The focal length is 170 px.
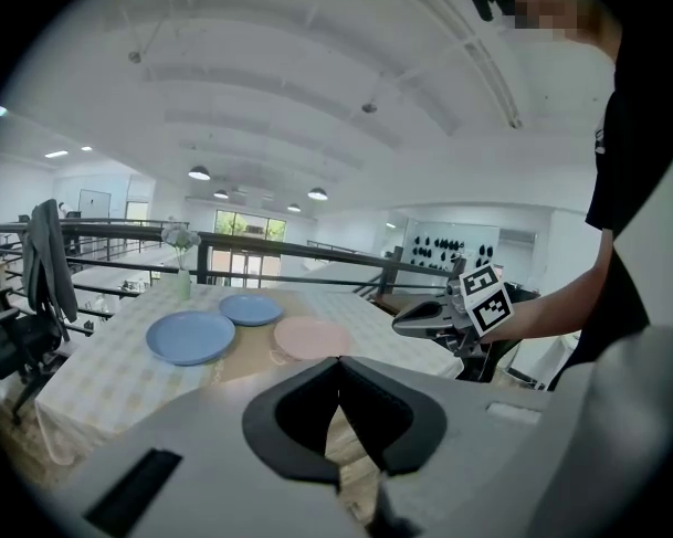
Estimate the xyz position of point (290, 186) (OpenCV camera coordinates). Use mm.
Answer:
(-1555, -2782, 5197)

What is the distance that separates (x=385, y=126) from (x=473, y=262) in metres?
3.536

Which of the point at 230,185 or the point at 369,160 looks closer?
the point at 369,160

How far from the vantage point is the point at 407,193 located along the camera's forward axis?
10.868 ft

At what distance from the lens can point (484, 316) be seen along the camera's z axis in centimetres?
18.3

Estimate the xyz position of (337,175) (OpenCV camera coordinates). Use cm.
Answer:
(2.5, -275.6, 454.3)

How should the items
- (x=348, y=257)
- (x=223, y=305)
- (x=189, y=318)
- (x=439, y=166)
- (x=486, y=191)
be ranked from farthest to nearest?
1. (x=439, y=166)
2. (x=486, y=191)
3. (x=348, y=257)
4. (x=223, y=305)
5. (x=189, y=318)

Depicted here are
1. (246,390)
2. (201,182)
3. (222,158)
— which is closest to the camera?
(246,390)

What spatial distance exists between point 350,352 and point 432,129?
369.1 cm

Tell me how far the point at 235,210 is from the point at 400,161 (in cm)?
550.3

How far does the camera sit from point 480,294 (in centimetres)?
18.8

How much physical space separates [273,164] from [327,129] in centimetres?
195.8

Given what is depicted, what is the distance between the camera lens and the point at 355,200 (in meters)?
4.561

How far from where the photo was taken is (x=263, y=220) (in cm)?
574.8

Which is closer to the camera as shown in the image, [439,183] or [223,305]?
[223,305]

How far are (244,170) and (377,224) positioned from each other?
4.211 meters

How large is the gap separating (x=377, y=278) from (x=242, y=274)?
2.750 meters

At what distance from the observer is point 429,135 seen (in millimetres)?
2413

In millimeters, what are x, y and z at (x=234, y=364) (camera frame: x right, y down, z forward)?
(-249, 230, 338)

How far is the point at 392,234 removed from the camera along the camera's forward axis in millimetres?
5004

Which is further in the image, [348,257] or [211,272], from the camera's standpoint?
[348,257]

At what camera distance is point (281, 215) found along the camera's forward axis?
5.868 meters

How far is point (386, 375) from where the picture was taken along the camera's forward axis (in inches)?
2.97
